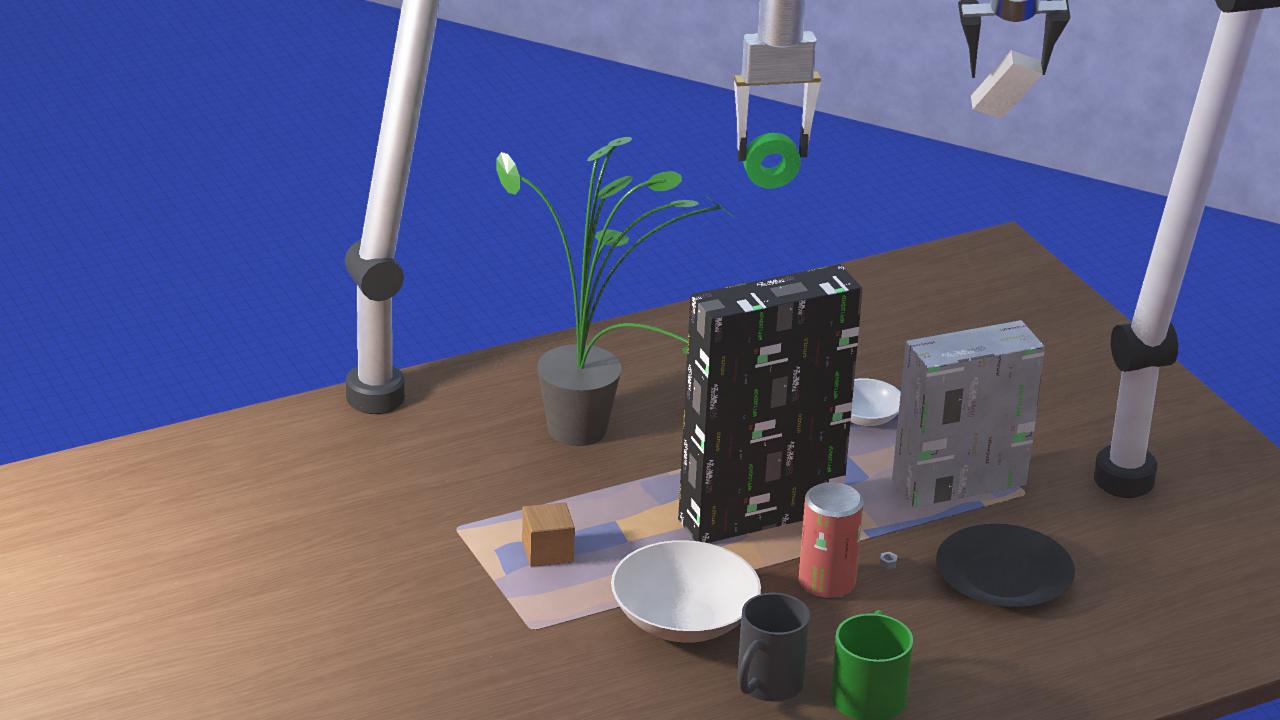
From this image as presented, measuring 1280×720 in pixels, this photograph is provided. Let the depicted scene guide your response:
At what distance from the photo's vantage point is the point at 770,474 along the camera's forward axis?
363.1cm

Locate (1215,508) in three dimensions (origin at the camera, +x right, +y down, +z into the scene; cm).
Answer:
(69.0, 17.8, 374.7)

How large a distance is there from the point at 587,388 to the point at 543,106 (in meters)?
2.71

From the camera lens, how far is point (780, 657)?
337.7 centimetres

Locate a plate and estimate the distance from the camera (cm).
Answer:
(1005, 565), 362.8 cm

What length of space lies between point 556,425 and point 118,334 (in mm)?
2006

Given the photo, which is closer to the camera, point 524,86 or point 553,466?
point 553,466

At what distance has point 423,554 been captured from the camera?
3.61m

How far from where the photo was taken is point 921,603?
11.704 ft

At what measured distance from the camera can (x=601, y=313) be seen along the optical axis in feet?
18.82

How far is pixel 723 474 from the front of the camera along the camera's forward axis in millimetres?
3600

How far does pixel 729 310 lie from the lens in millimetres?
3488

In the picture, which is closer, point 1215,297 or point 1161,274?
point 1161,274

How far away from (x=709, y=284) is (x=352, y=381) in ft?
6.75

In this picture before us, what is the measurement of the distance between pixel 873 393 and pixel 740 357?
427mm

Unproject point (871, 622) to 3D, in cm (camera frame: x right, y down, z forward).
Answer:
(25.3, 28.7, 341.4)

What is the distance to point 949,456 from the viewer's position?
370.0 cm

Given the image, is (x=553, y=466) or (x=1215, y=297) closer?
(x=553, y=466)
